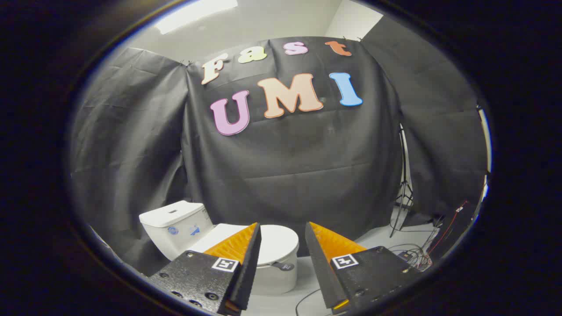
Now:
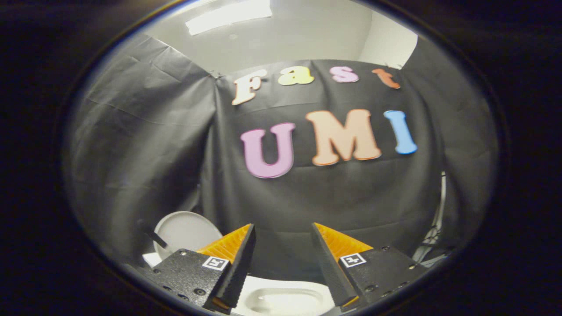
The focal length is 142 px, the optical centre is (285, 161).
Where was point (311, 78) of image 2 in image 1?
[264, 54]
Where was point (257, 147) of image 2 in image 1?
[222, 112]
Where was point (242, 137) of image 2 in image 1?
[211, 107]
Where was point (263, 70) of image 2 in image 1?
[225, 53]
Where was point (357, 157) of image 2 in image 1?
[301, 109]
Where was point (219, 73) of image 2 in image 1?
[189, 61]
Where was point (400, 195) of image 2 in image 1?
[349, 141]
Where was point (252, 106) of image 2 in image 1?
[217, 83]
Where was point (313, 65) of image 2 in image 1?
[269, 44]
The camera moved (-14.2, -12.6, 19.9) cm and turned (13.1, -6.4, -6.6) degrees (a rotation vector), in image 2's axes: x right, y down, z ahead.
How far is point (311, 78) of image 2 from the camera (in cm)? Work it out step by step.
Same point in image 1: (264, 54)
Lens distortion: too large to triangulate
Depth ≈ 84.9 cm
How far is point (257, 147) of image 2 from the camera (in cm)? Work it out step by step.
Same point in image 1: (222, 112)
Lens distortion: too large to triangulate
Depth ≈ 75.8 cm
